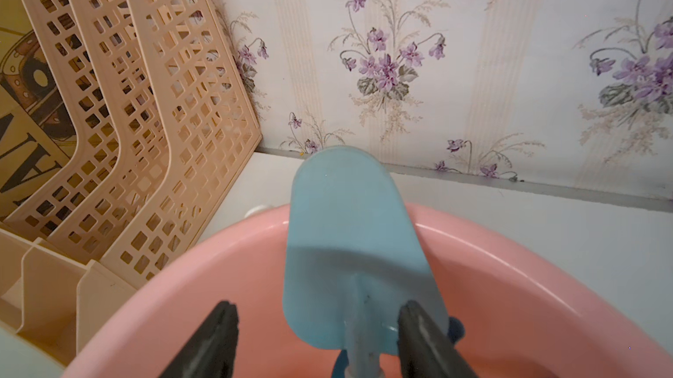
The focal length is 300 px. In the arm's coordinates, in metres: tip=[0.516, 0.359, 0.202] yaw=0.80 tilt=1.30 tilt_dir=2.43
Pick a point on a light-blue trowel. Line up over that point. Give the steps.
Light-blue trowel: at (347, 250)
Spot straight below the gripper: (339, 371)
Offset right in the image ≈ 0.011 m
Offset up in the image ≈ 0.033 m
Image right, in the arm's axes = (cos(yaw), sin(yaw)) = (cos(0.80), sin(0.80)) = (0.697, 0.717)
Image up, in the arm's axes = (-sin(yaw), cos(yaw)) = (-0.717, 0.697)
Move = offset right × image right + offset up × image up = 0.011 × (0.697, 0.717) + 0.033 × (-0.717, 0.697) = (-0.016, 0.031) m
Target = tip + move = (0.516, 0.359) + (-0.016, 0.031) = (0.500, 0.390) m
Length of the move = √((-0.016)² + 0.031²) = 0.035 m
Lined up before the move (within 0.02 m)? 0.035 ≥ 0.02, so no
